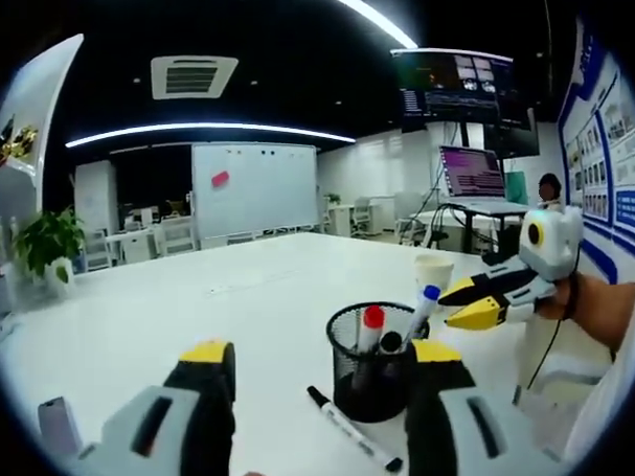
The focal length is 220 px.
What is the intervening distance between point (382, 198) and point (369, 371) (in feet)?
17.434

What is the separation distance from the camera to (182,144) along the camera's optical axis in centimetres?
447.2

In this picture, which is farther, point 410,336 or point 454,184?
point 454,184

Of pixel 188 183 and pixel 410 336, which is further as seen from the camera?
pixel 188 183

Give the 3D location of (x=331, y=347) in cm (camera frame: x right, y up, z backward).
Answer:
(1.9, -15.6, -28.5)

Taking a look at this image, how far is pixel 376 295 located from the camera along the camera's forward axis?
0.440 m

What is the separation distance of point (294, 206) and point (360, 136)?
4829 millimetres

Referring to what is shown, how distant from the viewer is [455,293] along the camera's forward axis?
0.212 m

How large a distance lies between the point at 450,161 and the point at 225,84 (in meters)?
2.632

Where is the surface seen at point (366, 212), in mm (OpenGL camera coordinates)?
(1080, 552, -4732)

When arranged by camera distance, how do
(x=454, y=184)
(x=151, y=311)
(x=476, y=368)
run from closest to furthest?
(x=476, y=368) < (x=151, y=311) < (x=454, y=184)

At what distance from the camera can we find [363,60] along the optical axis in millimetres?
2122

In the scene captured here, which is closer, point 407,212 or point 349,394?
point 349,394

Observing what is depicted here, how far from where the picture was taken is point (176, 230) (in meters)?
2.754

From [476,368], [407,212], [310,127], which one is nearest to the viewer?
[476,368]

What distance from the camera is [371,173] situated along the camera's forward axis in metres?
5.349

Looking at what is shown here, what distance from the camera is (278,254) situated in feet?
2.836

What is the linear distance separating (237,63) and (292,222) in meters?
1.883

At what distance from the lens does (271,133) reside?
4889 mm

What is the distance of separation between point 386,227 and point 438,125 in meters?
2.790

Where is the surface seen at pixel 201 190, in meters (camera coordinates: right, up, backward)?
(-0.698, 0.282, -1.170)

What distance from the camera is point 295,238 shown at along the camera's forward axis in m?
1.235

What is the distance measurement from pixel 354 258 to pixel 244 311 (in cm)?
42.8
